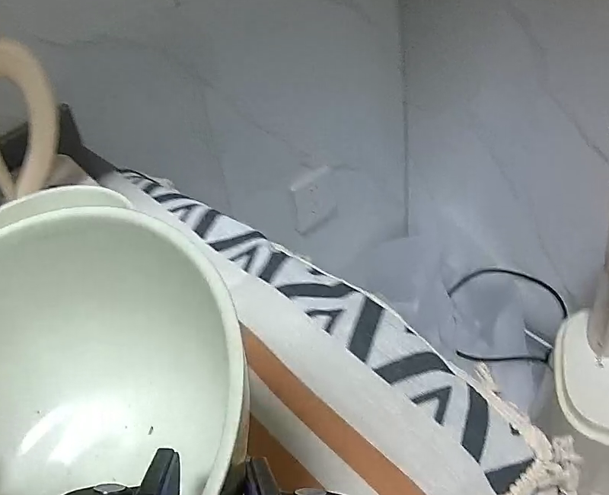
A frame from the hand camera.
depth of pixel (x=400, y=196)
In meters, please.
Relative to the camera, pixel (x=400, y=196) sits at a depth of 1.044 meters.
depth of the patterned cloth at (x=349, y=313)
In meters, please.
Relative to the camera, the patterned cloth at (x=349, y=313) sits at a depth of 0.322 meters.
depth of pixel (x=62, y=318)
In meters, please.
Relative to the camera, pixel (x=62, y=318) sits at a depth of 0.181 meters.
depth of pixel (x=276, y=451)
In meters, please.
Relative to the camera, pixel (x=276, y=451) sits at a depth of 0.265 meters.
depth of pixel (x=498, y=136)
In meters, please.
Relative to the camera, pixel (x=498, y=136) sits at a depth of 0.826 meters.
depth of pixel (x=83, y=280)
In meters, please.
Relative to the camera, pixel (x=83, y=280) sits at a depth of 0.177 meters.
